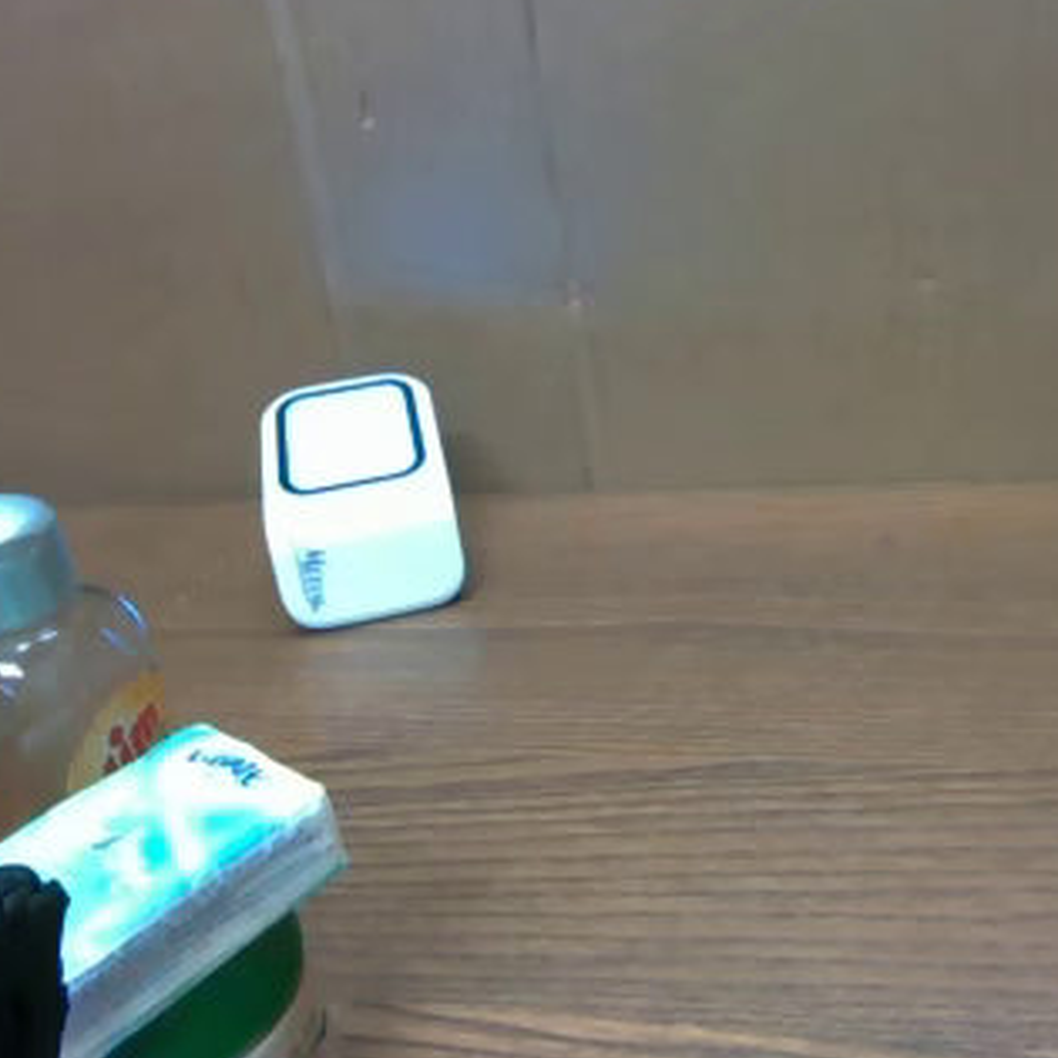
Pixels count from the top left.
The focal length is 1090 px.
[INFO] distance camera to the white box-shaped scanner: 0.543 m.
[INFO] the white box-shaped scanner real width: 0.089 m.
